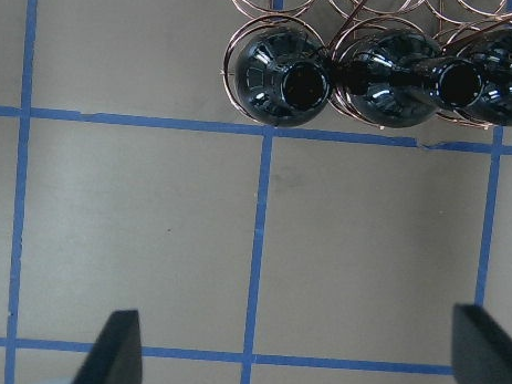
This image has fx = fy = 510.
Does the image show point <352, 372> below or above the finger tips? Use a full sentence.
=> In the image, point <352, 372> is below the finger tips.
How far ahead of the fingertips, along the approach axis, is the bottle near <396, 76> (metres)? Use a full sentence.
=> In the gripper's forward direction, the gap from the tips to the bottle near <396, 76> measures 0.179 metres.
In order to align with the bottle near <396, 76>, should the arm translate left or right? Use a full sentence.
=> In the photo, the bottle near <396, 76> is found to the right of the gripper.
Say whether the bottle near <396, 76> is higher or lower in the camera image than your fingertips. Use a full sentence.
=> The bottle near <396, 76> is higher in the camera image.
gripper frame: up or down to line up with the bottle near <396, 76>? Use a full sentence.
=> In the gripper's frame, pointing straight at the bottle near <396, 76> requires the gripper to move up.
